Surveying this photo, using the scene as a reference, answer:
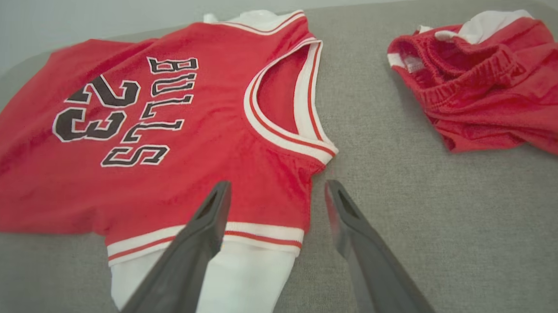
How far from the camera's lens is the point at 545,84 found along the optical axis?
169mm

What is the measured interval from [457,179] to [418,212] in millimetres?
43

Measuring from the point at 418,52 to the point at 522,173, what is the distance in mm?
128

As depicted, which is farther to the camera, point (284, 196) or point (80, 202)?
point (80, 202)

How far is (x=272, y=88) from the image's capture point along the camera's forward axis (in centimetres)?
24.5

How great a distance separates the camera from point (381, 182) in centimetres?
18.2

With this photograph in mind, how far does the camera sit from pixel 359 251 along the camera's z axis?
7.4 cm

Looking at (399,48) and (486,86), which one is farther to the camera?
(399,48)

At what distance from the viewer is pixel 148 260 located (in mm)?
172

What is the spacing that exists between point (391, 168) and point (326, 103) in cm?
8.8

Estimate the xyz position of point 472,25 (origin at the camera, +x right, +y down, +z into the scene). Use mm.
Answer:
(182, -124, 212)

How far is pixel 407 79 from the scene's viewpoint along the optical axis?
0.674 feet

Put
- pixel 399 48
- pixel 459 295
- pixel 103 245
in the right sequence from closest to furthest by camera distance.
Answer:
pixel 459 295, pixel 103 245, pixel 399 48

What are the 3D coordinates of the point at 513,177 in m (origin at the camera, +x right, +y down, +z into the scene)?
(0.177, 0.016, 0.166)

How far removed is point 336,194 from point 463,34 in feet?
0.75

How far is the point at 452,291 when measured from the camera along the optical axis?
5.44 inches

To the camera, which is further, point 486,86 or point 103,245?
point 103,245

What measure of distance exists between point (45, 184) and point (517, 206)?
41.0cm

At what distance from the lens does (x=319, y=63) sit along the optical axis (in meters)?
0.27

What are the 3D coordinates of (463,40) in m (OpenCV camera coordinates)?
(0.156, -0.099, 0.192)

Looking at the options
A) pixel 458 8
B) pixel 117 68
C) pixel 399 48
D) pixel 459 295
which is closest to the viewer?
pixel 459 295

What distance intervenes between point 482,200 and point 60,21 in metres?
0.93

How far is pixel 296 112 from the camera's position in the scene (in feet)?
0.73
